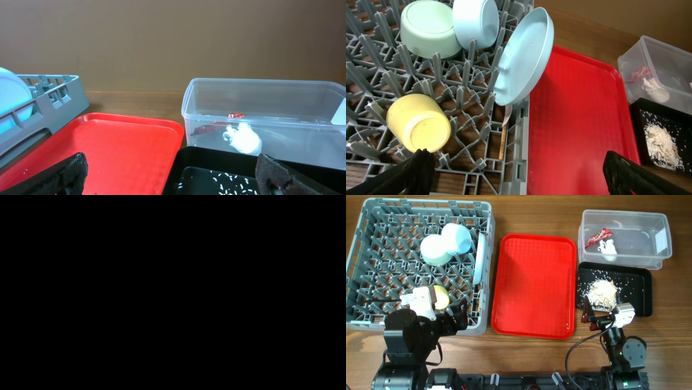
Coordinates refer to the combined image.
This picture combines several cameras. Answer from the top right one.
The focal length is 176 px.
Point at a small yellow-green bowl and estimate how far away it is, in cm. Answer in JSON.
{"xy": [419, 122], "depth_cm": 21.0}
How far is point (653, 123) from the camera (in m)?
0.518
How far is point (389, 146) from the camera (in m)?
0.274
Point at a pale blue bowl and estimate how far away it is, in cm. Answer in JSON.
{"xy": [475, 22], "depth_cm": 31.6}
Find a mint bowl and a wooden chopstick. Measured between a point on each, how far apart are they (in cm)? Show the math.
Mint bowl: at (429, 27), depth ≈ 30.4 cm
Wooden chopstick: at (502, 143), depth ≈ 33.4 cm
Gap in the image plane ≈ 24.5 cm
Depth gap = 33.4 − 30.4 = 3.0 cm
Straight-line distance = √(gap in the image plane² + depth gap²) = √(24.5² + 3.0²) = 24.7 cm
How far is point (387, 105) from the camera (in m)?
0.309
